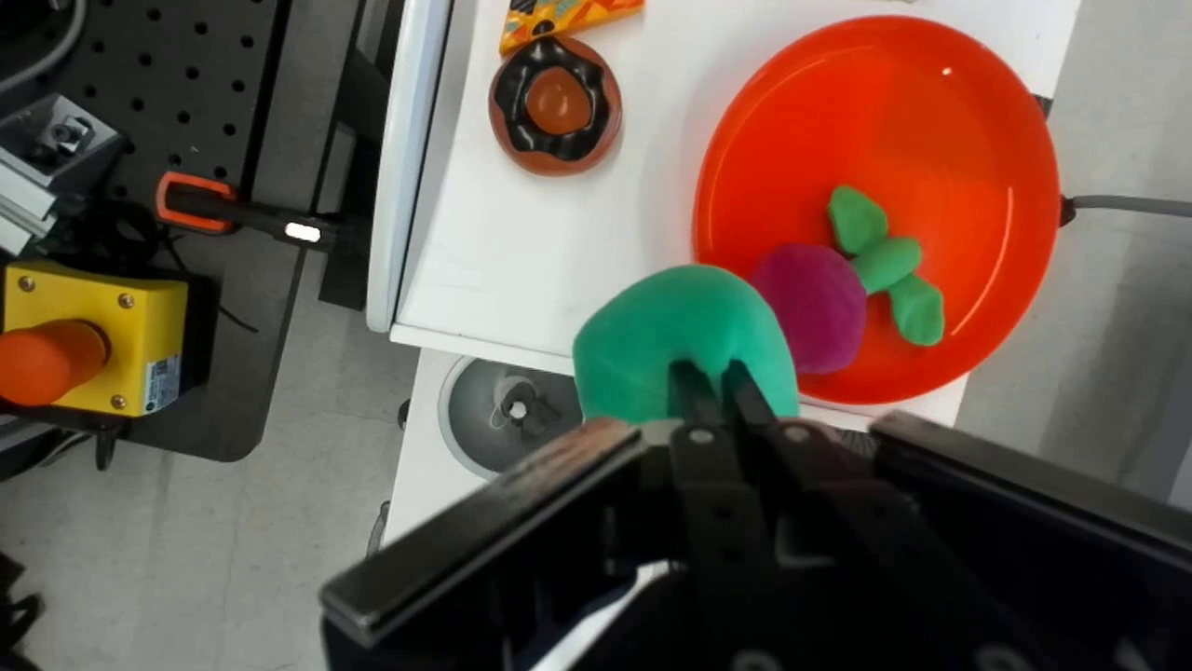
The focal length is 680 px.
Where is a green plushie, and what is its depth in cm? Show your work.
Location: (693, 315)
Opposite edges: (572, 349), (784, 338)
Span in pixels = sqrt((784 - 572)^2 + (349 - 338)^2) = 212 px
Real span ≈ 5.7 cm
Depth = focal length * real span / span in pixels = 680 * 5.7 / 212 = 18.3 cm
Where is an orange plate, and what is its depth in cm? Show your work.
Location: (887, 110)
Opposite edges: (771, 59), (997, 345)
Span in pixels = sqrt((997 - 771)^2 + (345 - 59)^2) = 365 px
Real span ≈ 18.1 cm
Depth = focal length * real span / span in pixels = 680 * 18.1 / 365 = 33.7 cm
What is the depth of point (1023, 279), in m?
0.343
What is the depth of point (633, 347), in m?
0.176
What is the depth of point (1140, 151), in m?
1.248
